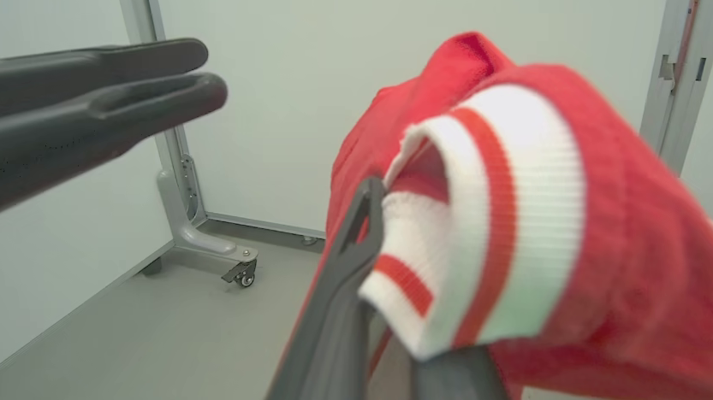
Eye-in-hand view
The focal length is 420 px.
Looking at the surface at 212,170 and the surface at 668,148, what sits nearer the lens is the surface at 668,148.
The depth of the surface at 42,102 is 14.2 centimeters.
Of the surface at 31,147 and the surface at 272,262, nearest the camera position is the surface at 31,147.
